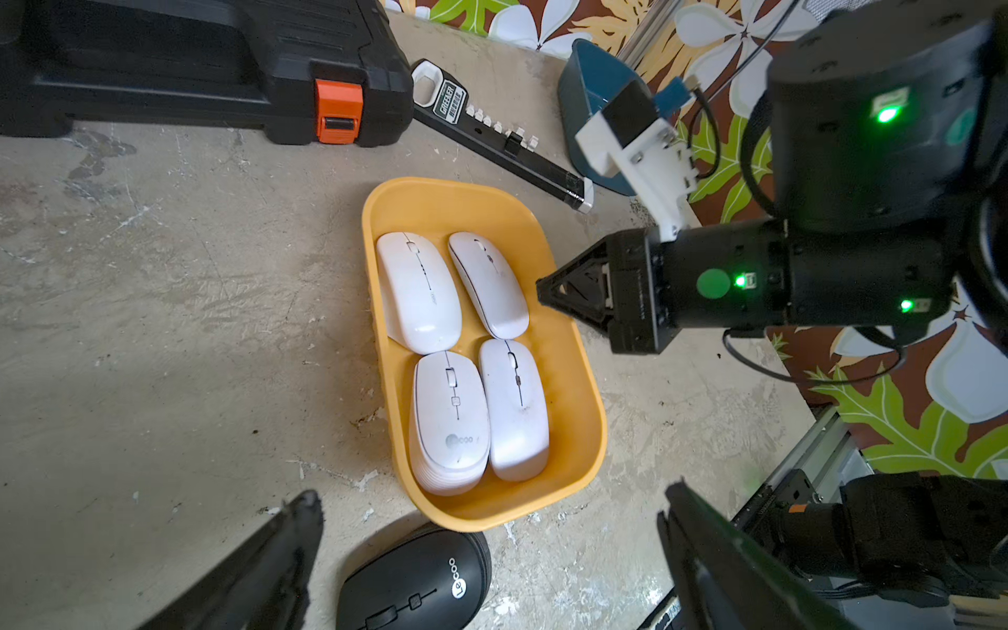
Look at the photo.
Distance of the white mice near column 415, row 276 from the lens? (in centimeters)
28.6 centimeters
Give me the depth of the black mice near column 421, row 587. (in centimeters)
21.1 centimeters
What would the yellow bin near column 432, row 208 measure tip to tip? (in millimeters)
246 millimeters
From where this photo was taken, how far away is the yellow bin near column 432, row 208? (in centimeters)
31.7 centimeters
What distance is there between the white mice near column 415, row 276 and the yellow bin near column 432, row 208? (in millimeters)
68 millimeters
